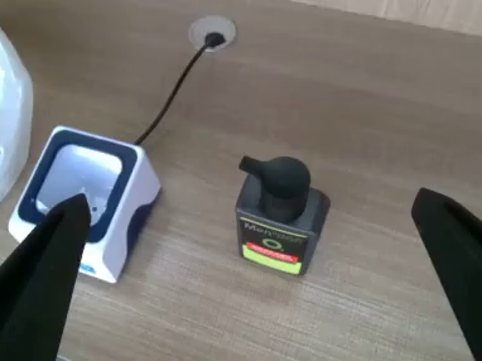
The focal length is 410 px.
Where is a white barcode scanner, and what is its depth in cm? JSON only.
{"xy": [90, 164], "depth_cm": 36.1}
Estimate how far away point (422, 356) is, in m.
0.34
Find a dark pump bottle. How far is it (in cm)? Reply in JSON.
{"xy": [282, 207], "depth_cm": 26.9}
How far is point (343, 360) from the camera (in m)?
0.34
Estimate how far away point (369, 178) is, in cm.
40.6
